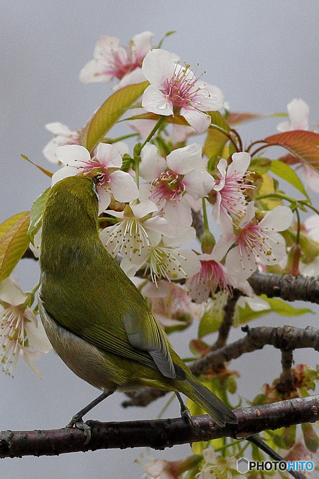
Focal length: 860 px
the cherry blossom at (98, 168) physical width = 30 mm.
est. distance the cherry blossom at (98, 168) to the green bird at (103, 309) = 47 mm.
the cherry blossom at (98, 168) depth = 283 mm.
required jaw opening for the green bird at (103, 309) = 33 mm.
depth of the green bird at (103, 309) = 275 mm.
